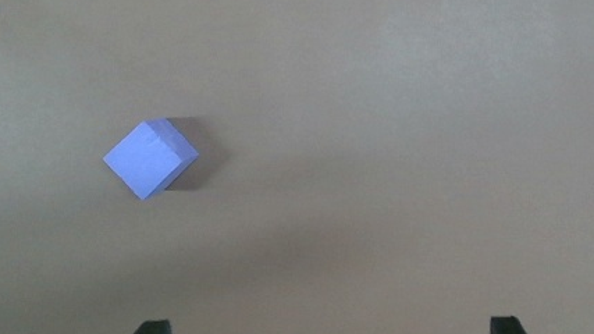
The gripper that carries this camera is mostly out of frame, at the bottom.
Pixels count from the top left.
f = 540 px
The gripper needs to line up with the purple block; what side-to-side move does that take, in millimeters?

left: 205

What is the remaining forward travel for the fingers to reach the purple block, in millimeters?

387

